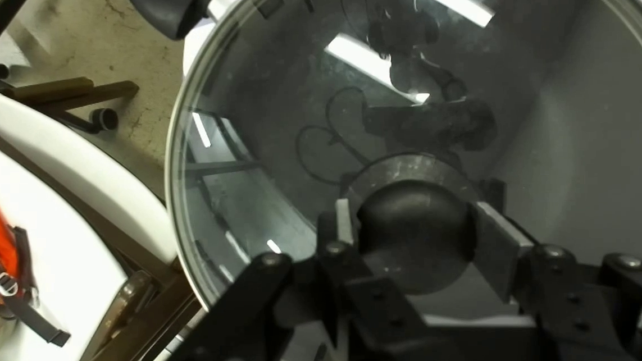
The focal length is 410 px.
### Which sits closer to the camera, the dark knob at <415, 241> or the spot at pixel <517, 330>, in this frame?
Going with the spot at pixel <517, 330>.

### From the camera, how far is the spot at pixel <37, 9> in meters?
Close to 1.114 metres.

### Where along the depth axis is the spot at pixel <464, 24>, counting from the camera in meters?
Roughly 0.178 metres.

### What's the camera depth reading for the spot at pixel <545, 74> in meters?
0.179 metres or so.

